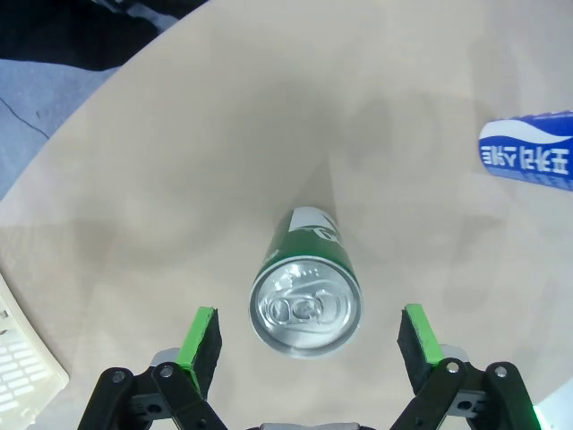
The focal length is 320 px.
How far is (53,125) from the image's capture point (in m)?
1.144

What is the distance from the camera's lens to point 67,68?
108.6 centimetres

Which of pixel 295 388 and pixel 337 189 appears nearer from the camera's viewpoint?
pixel 337 189

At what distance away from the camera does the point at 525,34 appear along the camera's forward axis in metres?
0.212

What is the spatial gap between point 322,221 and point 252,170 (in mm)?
84

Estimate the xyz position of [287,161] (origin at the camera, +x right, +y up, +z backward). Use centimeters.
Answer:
(0.2, 4.7, -25.8)

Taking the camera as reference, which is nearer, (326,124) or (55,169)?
(326,124)

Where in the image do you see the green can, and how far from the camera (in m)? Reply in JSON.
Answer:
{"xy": [306, 296], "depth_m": 0.139}

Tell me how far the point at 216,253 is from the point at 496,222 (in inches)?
10.05

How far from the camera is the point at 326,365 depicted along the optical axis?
0.294 meters

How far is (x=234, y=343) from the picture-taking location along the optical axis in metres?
0.296

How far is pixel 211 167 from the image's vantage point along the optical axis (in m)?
0.263

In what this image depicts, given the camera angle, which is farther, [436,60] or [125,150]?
[125,150]

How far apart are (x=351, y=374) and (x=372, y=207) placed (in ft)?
0.552

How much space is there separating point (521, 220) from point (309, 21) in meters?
0.261

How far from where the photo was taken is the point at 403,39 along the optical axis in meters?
0.229

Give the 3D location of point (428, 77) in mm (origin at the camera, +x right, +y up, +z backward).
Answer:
(119, 119, -234)

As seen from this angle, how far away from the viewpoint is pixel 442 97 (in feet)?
0.774
